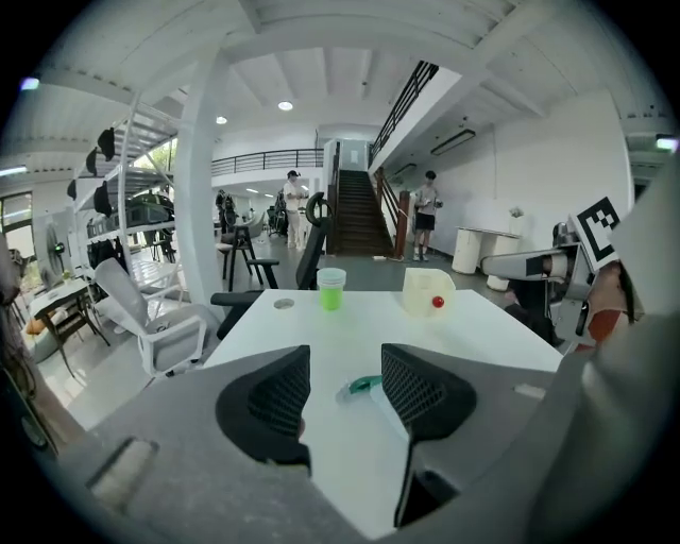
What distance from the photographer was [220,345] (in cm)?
26.1

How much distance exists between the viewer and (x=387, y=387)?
0.274 ft

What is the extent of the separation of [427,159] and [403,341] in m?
4.675

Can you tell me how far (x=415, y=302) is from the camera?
15.92 inches

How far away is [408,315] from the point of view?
0.412m

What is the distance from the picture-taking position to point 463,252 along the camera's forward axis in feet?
7.337

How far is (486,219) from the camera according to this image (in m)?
2.134

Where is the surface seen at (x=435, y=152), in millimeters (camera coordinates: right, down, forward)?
(1856, -2321, 2582)

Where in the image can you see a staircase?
(361, 213)

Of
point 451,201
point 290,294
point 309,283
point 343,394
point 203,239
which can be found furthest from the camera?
point 451,201

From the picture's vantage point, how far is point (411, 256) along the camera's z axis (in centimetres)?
317.1

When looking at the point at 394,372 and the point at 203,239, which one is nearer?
the point at 394,372

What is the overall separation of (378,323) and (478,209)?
125.87 inches

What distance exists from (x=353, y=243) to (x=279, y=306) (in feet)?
9.806

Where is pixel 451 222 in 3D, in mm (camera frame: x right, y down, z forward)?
(2303, -947, 3001)

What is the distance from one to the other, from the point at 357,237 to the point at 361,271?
4.422 ft

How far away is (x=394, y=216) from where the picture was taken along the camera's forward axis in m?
3.373

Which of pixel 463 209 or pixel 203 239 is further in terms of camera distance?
pixel 463 209
